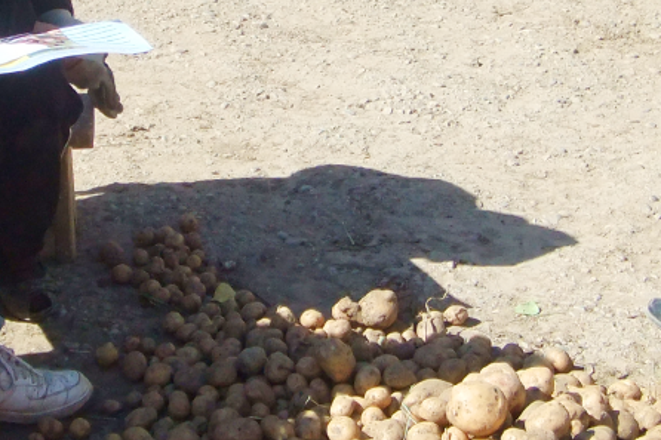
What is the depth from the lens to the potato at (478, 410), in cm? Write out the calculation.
Opposite edges: (446, 409), (509, 409)
Actual size parallel to the image plane ≈ 12.1 cm
Size in the image = 509 - 446 = 63 px
Focal length ≈ 1490 px
Distance = focal length · actual size / size in the image = 1490 · 12.1 / 63 = 286.2 cm
